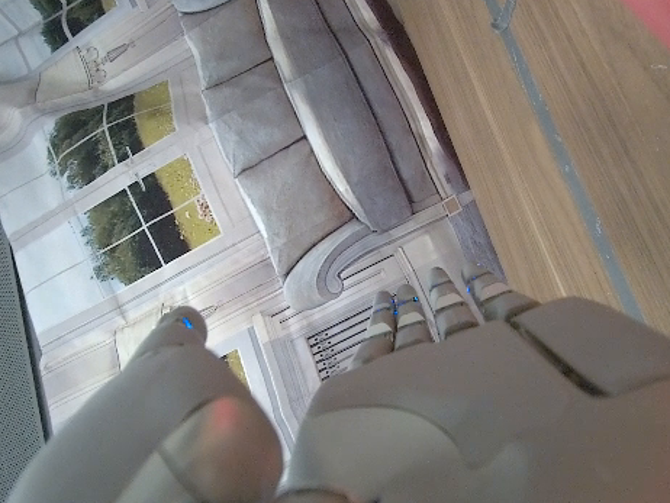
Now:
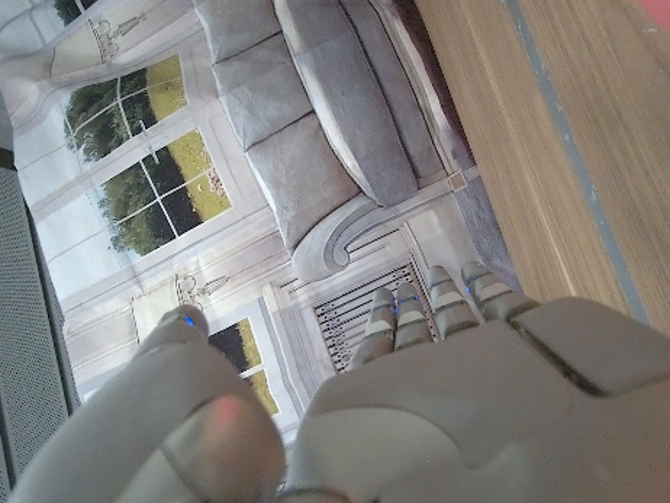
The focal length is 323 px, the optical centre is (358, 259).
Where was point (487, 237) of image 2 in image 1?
[484, 261]
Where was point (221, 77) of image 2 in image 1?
[210, 103]
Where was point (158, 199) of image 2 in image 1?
[144, 226]
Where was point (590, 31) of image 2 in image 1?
[592, 64]
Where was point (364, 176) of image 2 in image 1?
[357, 201]
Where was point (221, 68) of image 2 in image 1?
[210, 95]
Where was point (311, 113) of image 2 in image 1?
[302, 139]
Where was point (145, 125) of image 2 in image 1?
[132, 151]
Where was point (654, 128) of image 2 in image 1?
[665, 165]
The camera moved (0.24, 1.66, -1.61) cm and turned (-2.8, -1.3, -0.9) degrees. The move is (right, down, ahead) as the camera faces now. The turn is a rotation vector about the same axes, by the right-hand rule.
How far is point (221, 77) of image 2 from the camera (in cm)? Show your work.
In image 1: (210, 103)
Lens distortion: small, but non-square pixels can throw off triangulation
Depth ≈ 64.2 cm
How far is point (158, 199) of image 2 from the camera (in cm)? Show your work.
In image 1: (144, 226)
Lens distortion: small
Without the rotation = (144, 226) rotated by (2.8, 1.3, 0.9) degrees = (154, 207)
Parallax in y = 207 − 199 = 8 px, too small to triangulate
Depth ≈ 65.7 cm
